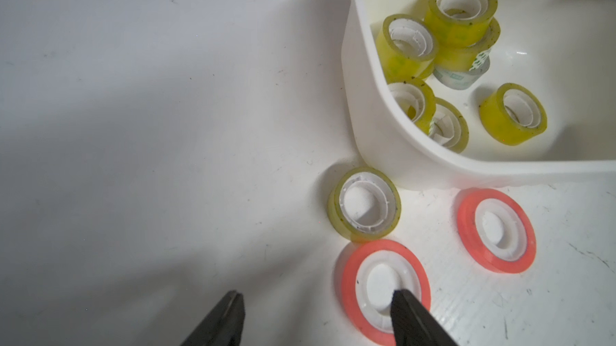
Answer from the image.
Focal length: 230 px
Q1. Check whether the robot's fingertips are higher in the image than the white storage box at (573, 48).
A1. No.

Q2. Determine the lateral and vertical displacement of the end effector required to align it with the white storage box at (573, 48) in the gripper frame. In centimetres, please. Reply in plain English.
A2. To line the gripper up with the white storage box at (573, 48) in its own frame, it should move 24.3 cm to the right and 8.4 cm up.

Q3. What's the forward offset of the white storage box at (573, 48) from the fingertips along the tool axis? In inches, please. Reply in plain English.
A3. Along where the gripper points, the separation between its tips and the white storage box at (573, 48) is 7.1 in.

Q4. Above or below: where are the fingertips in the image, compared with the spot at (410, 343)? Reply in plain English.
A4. In the image, the fingertips are above the spot at (410, 343).

